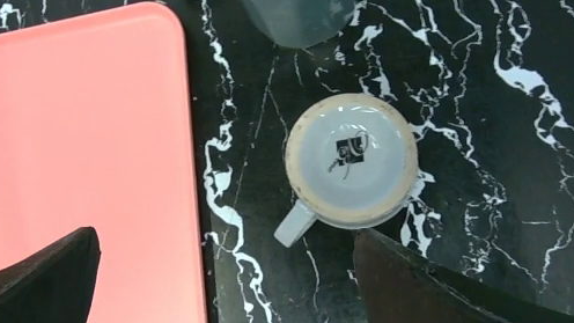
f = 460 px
**Would someone who claims the pink tray at (75,105) lies left of the image centre be mistaken?
(A) yes
(B) no**
B

**Which border of the frame, right or left, lies nearest the pink tray at (75,105)?
(A) right
(B) left**
B

